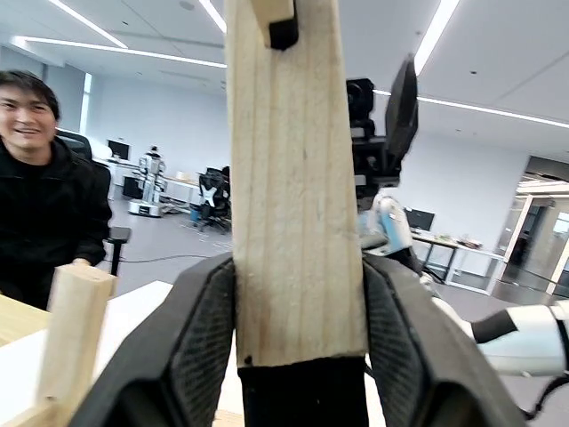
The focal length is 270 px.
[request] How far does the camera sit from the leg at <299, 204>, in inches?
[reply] 3.4 inches.
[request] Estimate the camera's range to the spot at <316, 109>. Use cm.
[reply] 9.0 centimetres.
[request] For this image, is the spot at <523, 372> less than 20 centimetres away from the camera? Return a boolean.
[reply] False
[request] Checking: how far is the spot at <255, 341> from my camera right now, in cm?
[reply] 8.2 centimetres.
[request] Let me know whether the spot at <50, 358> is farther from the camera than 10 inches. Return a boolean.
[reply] False
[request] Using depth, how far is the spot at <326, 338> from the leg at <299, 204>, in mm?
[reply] 42 millimetres.
